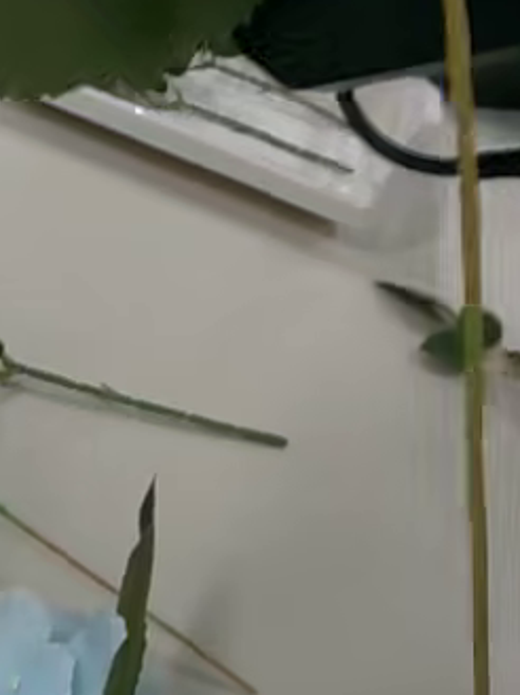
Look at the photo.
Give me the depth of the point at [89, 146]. approx. 0.673 m
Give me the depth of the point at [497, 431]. approx. 0.593 m
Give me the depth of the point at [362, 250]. approx. 0.708 m
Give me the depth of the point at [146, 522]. approx. 0.304 m
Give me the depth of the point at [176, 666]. approx. 0.376 m
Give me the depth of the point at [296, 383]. approx. 0.553 m
